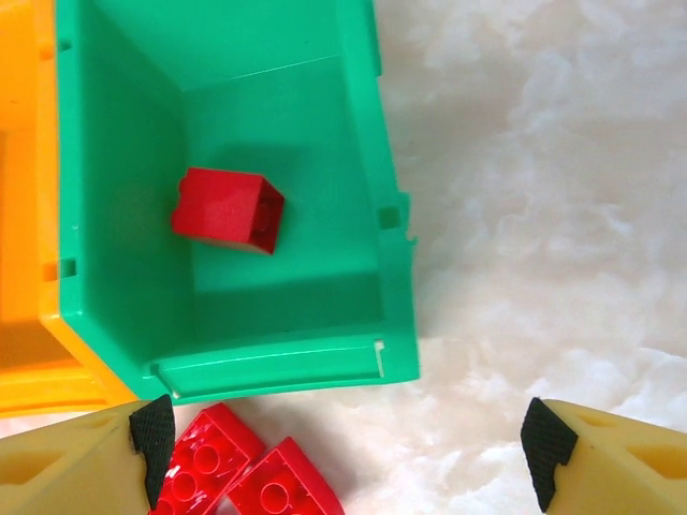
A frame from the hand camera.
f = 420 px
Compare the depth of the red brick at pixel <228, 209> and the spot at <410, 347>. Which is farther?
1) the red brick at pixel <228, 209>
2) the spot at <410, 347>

1

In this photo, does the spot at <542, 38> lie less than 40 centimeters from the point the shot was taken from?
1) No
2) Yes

2

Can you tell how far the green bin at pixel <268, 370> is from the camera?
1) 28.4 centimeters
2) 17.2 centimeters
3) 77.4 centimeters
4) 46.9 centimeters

2

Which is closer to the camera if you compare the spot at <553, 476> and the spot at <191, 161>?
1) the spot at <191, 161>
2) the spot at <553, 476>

2

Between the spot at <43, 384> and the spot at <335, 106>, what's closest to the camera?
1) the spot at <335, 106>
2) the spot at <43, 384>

2

